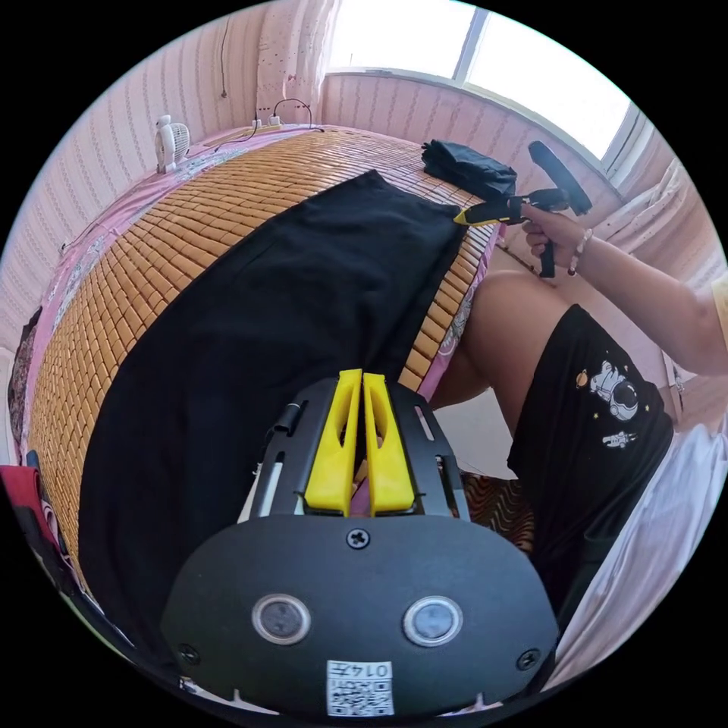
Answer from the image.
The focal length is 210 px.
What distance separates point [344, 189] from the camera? 297 mm
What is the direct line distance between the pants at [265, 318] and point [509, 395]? 296 mm
